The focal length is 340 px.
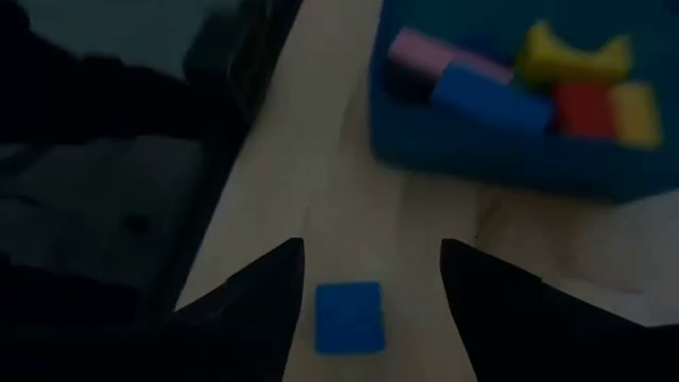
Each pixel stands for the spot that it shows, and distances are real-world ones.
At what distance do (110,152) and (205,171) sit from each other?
0.200ft

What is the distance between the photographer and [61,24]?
0.826ft

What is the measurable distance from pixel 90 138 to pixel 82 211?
1.94 inches

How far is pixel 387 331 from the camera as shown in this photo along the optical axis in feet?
0.584

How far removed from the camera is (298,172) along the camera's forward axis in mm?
212

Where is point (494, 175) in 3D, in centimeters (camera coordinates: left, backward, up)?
(-8.9, -20.0, 1.0)

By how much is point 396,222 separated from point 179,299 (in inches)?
4.92

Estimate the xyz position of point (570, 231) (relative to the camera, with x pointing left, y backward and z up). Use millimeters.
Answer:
(-136, -203, -23)

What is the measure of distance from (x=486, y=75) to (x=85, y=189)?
23.7cm

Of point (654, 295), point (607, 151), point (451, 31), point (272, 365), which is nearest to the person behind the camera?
point (272, 365)

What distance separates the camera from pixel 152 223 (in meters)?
0.194

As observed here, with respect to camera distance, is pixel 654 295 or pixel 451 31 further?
pixel 451 31

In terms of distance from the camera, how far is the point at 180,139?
0.216m

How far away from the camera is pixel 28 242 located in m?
0.187

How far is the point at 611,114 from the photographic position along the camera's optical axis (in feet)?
0.652

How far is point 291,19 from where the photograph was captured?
0.857 ft

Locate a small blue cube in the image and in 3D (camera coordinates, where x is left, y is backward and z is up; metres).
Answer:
(350, 316), at (-0.004, -0.150, -0.054)

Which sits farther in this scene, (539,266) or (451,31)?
(451,31)
